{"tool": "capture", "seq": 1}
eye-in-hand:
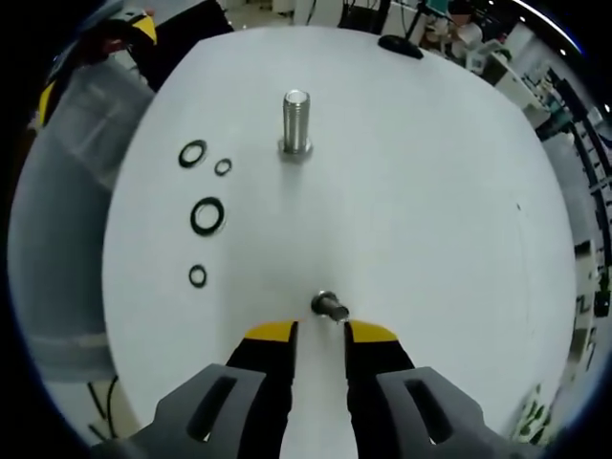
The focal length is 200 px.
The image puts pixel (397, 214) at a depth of 172 millimetres.
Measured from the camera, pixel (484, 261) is 170 millimetres away.
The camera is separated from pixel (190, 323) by 134 millimetres.
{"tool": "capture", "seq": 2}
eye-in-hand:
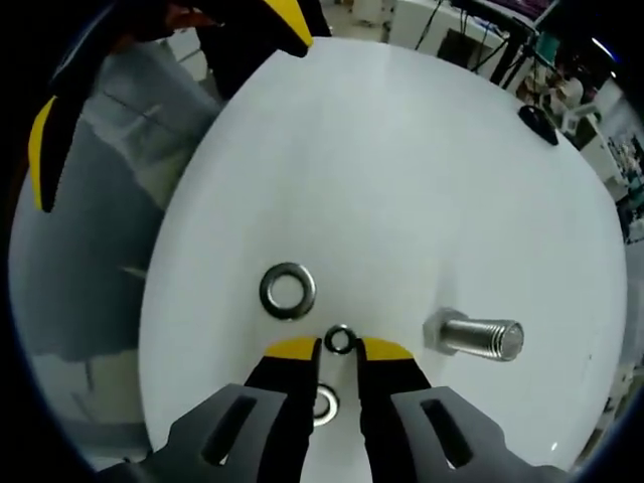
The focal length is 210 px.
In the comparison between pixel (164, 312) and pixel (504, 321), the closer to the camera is pixel (504, 321).
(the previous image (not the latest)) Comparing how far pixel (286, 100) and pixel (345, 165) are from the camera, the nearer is pixel (286, 100).
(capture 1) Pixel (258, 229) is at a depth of 159 millimetres.
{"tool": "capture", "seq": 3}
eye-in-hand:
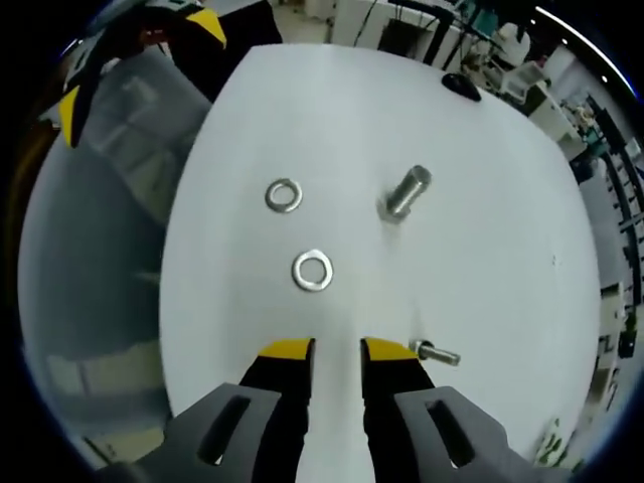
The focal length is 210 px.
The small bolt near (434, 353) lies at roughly 137 millimetres from the camera.
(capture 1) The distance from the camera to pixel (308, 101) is 117 millimetres.
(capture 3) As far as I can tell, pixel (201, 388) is 139 millimetres from the camera.
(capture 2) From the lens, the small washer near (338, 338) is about 120 millimetres away.
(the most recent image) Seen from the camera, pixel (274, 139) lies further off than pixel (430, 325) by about 38 millimetres.
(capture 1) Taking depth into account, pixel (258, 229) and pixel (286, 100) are 100 millimetres apart.
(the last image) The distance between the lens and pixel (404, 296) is 183 millimetres.
